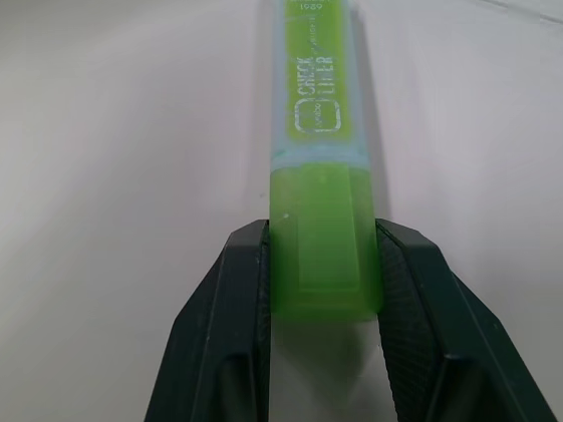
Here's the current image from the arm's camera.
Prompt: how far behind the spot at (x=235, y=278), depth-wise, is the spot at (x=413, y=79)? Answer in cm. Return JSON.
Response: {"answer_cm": 6.4}

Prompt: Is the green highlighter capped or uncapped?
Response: The highlighter is capped.

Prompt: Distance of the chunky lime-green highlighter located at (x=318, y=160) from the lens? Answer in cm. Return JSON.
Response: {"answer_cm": 9.2}

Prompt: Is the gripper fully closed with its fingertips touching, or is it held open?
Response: The gripper is held partly open, with its two fingers on either side of a green object.

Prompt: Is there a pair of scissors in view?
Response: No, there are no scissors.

